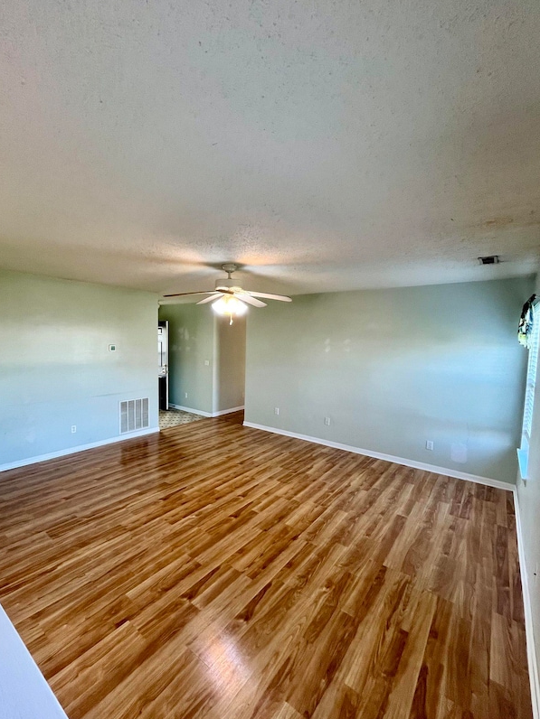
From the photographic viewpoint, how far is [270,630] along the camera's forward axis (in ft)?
5.95

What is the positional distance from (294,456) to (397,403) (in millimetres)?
1751

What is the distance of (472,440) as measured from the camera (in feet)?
12.8

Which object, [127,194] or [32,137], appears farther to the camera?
[127,194]

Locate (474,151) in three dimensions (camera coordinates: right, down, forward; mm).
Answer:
(835, -854, 1247)

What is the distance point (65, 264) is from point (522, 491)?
5279 millimetres

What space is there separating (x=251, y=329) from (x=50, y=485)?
12.9 feet

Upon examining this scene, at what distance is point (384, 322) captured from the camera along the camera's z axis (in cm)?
453

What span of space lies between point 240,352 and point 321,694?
626cm

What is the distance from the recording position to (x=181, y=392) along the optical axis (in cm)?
734

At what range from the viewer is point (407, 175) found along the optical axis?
1.44 meters

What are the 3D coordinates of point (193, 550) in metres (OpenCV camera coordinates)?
(-0.65, 1.60, 2.47)

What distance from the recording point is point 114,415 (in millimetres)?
4976

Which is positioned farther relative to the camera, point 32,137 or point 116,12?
point 32,137

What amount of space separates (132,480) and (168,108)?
12.5 ft

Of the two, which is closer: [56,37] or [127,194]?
[56,37]

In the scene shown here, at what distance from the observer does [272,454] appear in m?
4.69

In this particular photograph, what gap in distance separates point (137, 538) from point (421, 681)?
7.25 ft

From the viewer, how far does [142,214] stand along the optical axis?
1899 mm

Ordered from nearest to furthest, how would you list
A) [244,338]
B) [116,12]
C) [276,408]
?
1. [116,12]
2. [276,408]
3. [244,338]

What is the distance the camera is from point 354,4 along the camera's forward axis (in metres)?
0.71

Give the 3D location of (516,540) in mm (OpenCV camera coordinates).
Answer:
(2284, 1688, 2812)

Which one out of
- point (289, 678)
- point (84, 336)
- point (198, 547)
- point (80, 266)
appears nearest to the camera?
point (289, 678)
